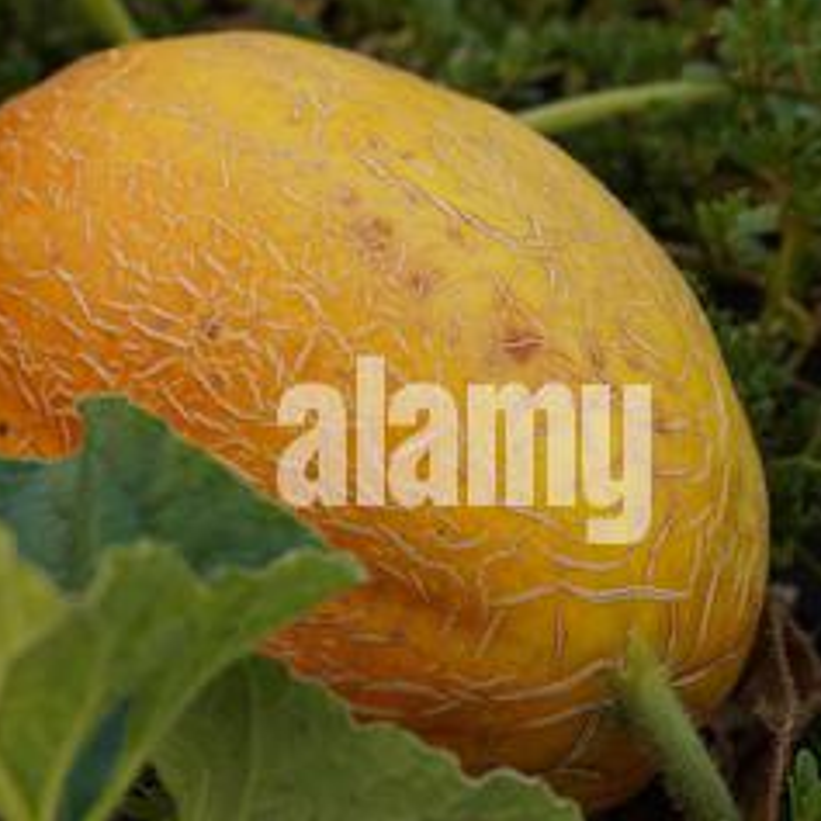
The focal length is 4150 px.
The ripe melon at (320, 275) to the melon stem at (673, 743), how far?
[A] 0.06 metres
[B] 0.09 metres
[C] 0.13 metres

C

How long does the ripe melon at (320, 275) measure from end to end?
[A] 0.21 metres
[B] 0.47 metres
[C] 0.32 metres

A

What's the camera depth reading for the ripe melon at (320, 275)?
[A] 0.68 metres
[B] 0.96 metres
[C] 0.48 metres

B

